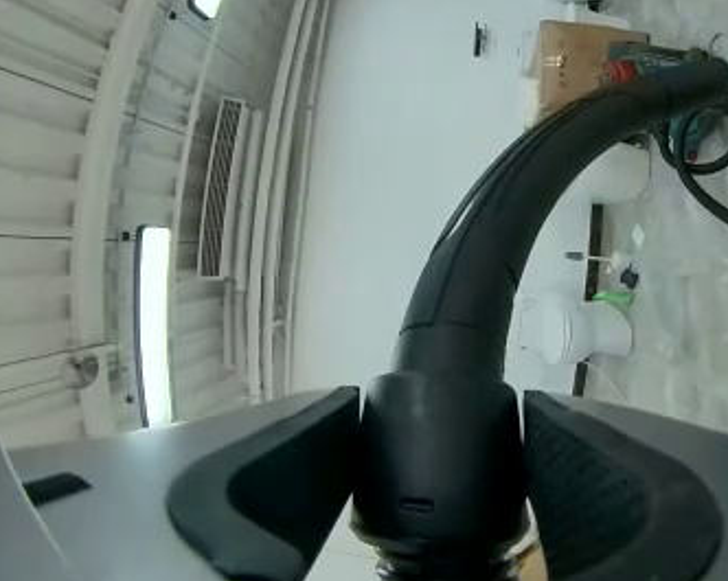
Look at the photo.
* **depth of the spot at pixel (174, 5):** 1.58 m.
* **the spot at pixel (301, 147) depth value:** 2.73 m.
* **closer: the spot at pixel (437, 145) or the spot at pixel (380, 334):** The spot at pixel (437, 145).
* **measured depth of the spot at pixel (516, 373):** 2.37 m.
* **the spot at pixel (444, 222) observed depth:** 2.44 m.
* **the spot at pixel (384, 244) distance from lens:** 2.64 m.
